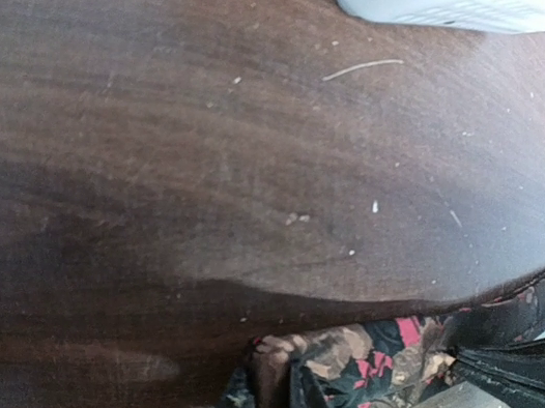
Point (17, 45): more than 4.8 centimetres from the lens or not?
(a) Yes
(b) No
a

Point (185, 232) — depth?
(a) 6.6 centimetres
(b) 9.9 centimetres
b

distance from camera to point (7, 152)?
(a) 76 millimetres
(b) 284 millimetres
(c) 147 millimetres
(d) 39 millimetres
a

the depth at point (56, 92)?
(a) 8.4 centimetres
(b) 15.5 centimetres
a

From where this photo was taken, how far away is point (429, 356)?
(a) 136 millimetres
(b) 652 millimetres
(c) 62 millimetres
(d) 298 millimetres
a

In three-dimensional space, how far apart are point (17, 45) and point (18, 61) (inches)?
0.2 inches

